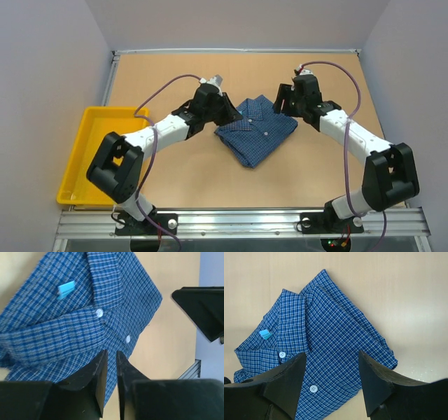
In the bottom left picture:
Compute the depth of the light blue neck label @ (65, 288) in camera coordinates. Answer in cm. Roughly is fine.
Answer:
Roughly 19 centimeters from the viewpoint.
Compute the depth of the spot at (79, 368) in camera coordinates. Answer in cm. Roughly is fine.
Answer:
Roughly 22 centimeters from the viewpoint.
Compute the depth of the spot at (118, 305) in camera coordinates. Answer in cm. Roughly is fine.
Answer:
Roughly 24 centimeters from the viewpoint.
Compute the depth of the spot at (164, 356) in camera coordinates. Answer in cm. Roughly is fine.
Answer:
Roughly 48 centimeters from the viewpoint.
